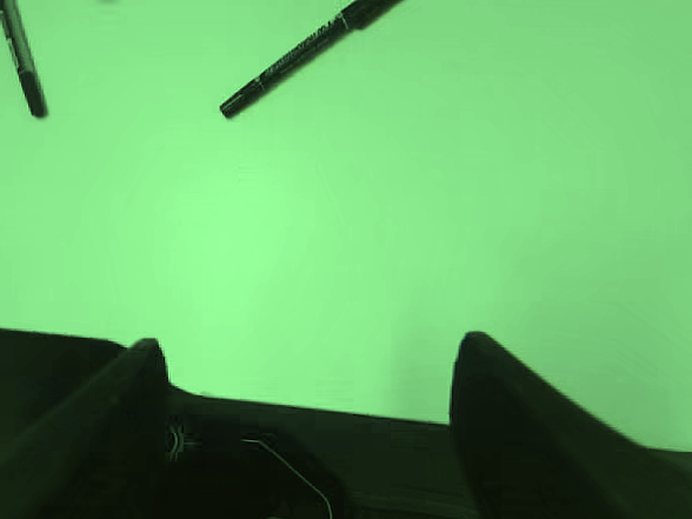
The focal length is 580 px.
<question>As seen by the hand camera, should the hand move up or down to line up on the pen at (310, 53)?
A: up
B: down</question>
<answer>A</answer>
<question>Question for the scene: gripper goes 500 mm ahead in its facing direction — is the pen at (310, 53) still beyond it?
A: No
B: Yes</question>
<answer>A</answer>
